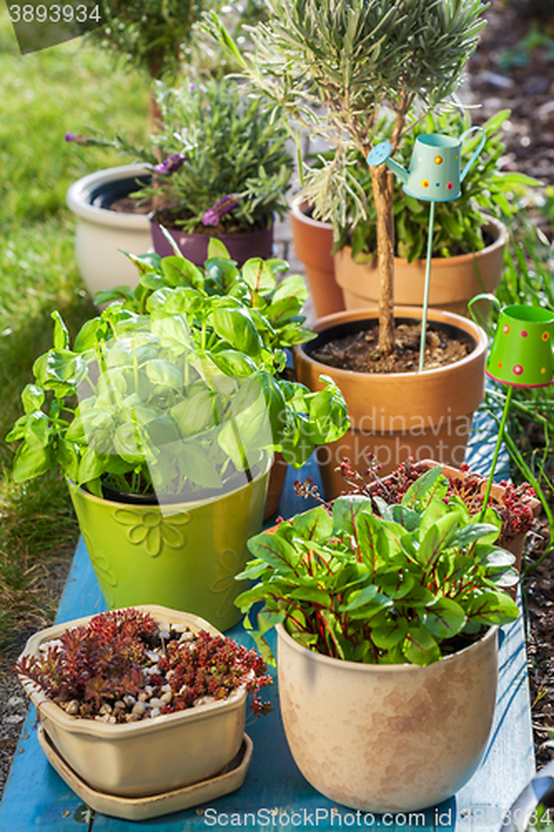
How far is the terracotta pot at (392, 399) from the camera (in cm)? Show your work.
Edge pixels: (296, 378), (484, 378)
Physical span ≈ 18.6 cm
Span in the image = 484 - 296 = 188 px
Focal length ≈ 1840 px
Depth = focal length * physical span / span in the image = 1840 * 18.6 / 188 = 182.0 cm
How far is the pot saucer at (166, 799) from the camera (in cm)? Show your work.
Edge pixels: (39, 744), (252, 752)
Physical span ≈ 17.9 cm
Span in the image = sqrt((252 - 39)^2 + (752 - 744)^2) = 213 px
Depth = focal length * physical span / span in the image = 1840 * 17.9 / 213 = 154.6 cm
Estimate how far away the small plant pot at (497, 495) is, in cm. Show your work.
Edge pixels: (420, 462), (520, 572)
Physical span ≈ 13.7 cm
Span in the image = sqrt((520 - 420)^2 + (572 - 462)^2) = 149 px
Depth = focal length * physical span / span in the image = 1840 * 13.7 / 149 = 169.2 cm
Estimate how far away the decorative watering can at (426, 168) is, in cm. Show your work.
Edge pixels: (366, 159), (484, 143)
Physical span ≈ 11.3 cm
Span in the image = sqrt((484 - 366)^2 + (159 - 143)^2) = 119 px
Depth = focal length * physical span / span in the image = 1840 * 11.3 / 119 = 174.7 cm
